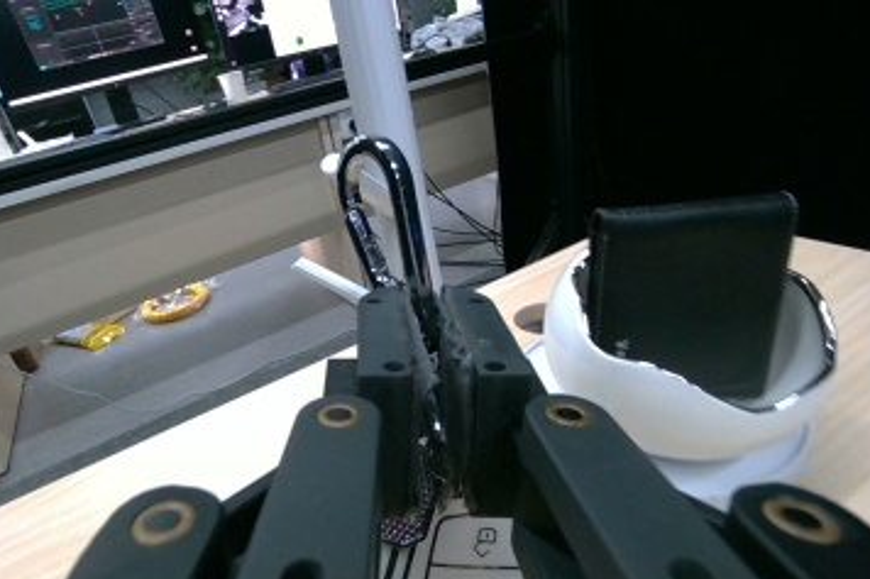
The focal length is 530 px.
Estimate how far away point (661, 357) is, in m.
0.280
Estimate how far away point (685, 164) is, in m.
1.215
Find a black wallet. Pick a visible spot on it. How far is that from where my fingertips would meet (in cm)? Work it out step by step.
Where the fingertips would meet: pixel (424, 328), depth ≈ 11.4 cm
Black wallet: pixel (690, 260), depth ≈ 26.2 cm
Forward = object depth − fingertip depth = 26.2 − 11.4 = 14.8 cm
Right of the fingertips ≈ 14.5 cm
Down from the fingertips ≈ -2.4 cm
Distance = √(forward² + right² + down²) = √(14.8² + 14.5² + (-2.4)²) = 20.9 cm
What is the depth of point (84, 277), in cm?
140.6
